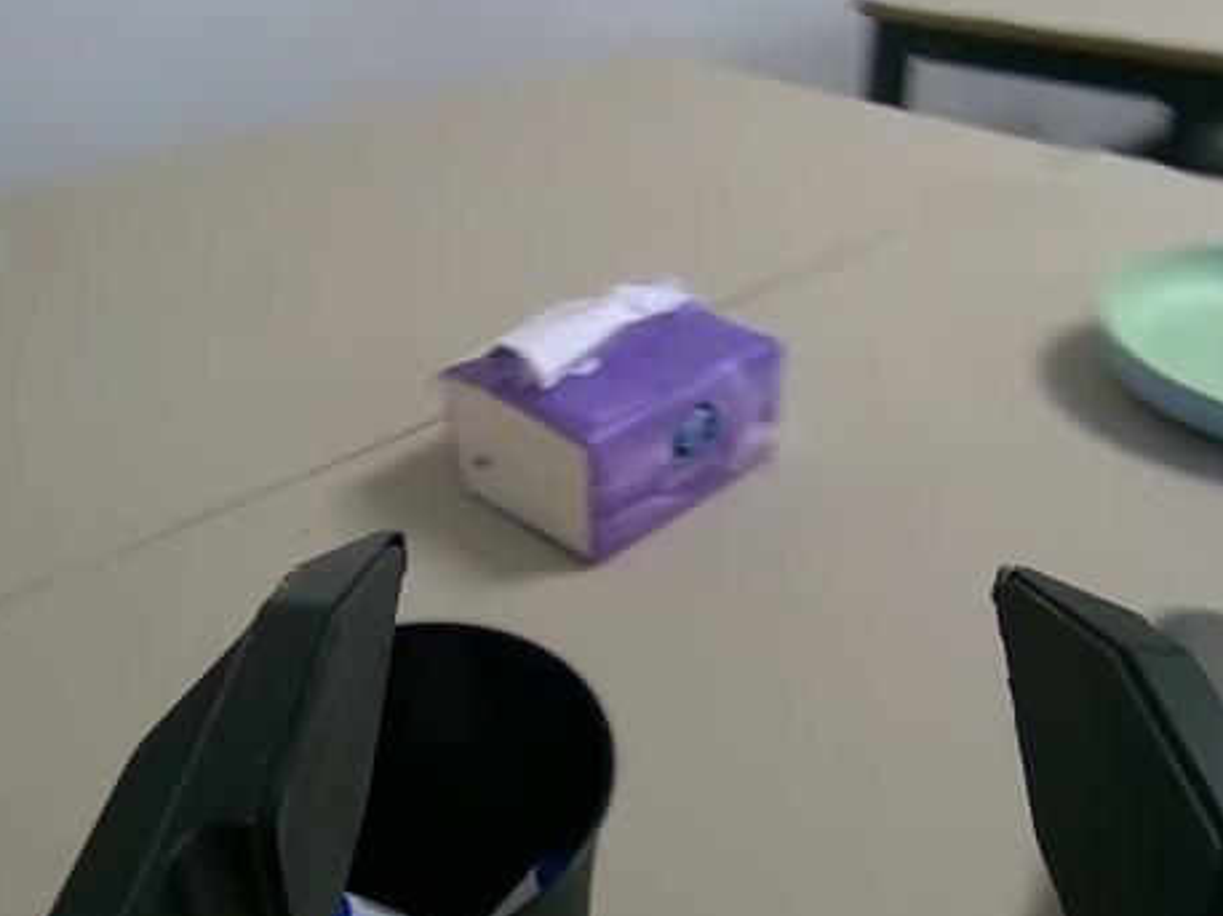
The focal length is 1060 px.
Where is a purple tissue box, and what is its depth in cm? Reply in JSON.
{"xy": [594, 460], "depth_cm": 40.8}
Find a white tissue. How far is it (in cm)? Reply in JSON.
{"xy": [559, 343], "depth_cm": 43.2}
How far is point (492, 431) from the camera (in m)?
0.446
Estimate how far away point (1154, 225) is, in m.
0.729
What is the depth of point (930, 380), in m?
0.560
